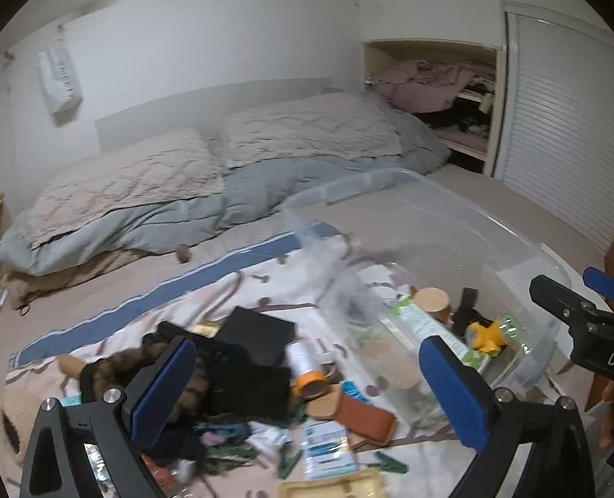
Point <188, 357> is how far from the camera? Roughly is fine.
101 millimeters.
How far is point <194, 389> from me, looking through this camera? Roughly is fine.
275 millimeters.
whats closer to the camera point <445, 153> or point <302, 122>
Point <302, 122>.
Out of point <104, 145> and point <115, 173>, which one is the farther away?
Point <104, 145>.
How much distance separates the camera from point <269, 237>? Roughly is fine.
691 millimeters.
